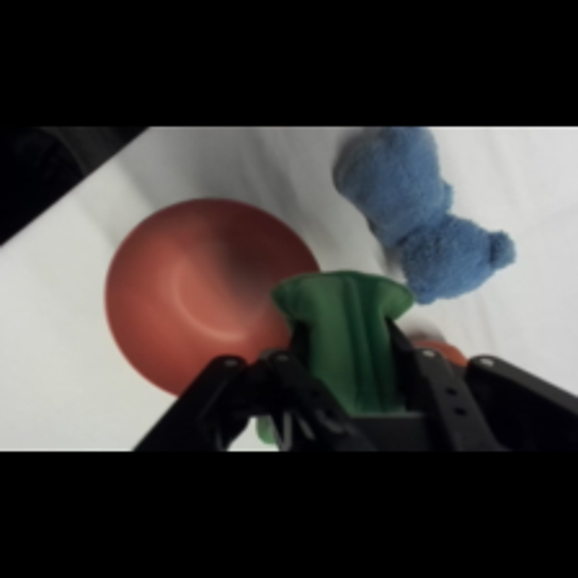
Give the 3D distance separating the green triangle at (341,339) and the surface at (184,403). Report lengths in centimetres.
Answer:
About 7.0 centimetres apart.
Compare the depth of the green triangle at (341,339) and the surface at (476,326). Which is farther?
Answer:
Probably the surface at (476,326).
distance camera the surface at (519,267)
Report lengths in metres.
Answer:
Roughly 0.312 metres from the viewpoint.
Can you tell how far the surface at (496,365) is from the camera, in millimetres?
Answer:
The surface at (496,365) sits about 115 millimetres away.
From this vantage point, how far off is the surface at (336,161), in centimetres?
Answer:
It's roughly 27.4 centimetres from the lens.
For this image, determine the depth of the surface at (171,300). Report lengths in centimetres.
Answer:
That's 29.7 centimetres.
